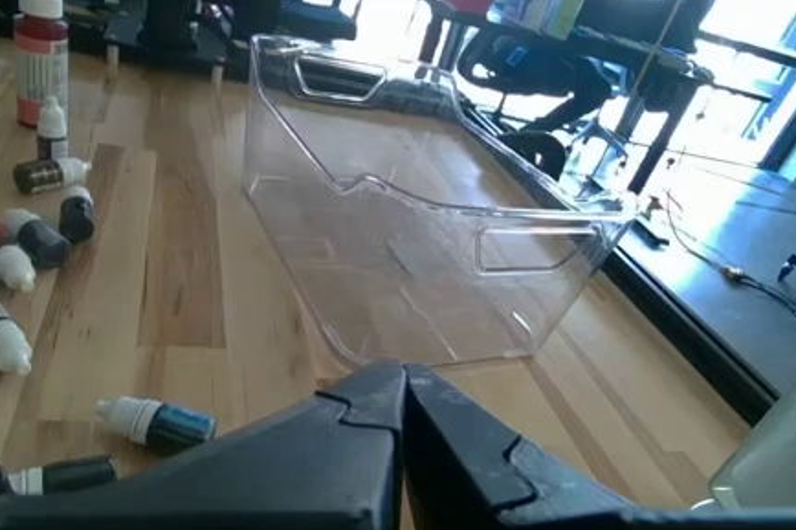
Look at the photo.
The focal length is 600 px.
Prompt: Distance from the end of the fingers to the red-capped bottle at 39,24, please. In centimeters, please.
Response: 42.9 centimetres.

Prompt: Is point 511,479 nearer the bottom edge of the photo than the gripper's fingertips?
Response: Yes.

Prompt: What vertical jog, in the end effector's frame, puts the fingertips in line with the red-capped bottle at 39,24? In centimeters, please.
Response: Up: 7.9 centimetres.

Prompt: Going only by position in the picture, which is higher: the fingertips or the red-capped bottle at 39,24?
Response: The red-capped bottle at 39,24.

